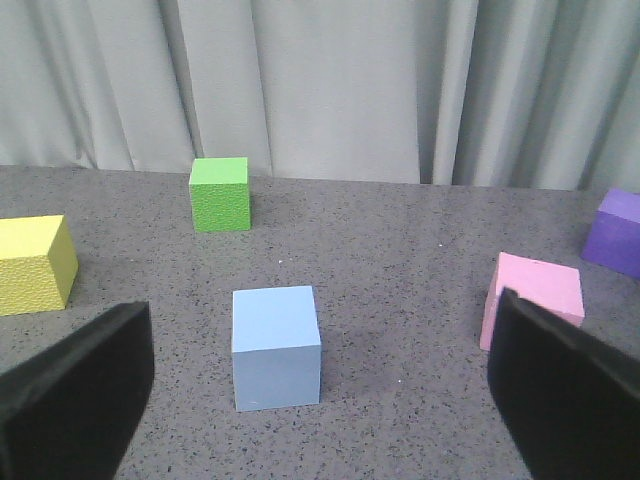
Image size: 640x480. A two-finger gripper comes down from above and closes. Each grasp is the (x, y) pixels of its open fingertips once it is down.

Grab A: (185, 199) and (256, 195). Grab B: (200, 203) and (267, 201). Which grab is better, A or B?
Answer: A

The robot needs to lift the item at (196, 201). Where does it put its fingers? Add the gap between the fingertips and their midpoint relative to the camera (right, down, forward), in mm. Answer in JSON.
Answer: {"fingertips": [[184, 196], [258, 193]], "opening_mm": 82, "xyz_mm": [-111, -26, 551]}

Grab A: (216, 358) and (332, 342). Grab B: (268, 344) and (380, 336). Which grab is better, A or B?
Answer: A

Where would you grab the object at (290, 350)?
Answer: [[219, 351], [330, 342]]

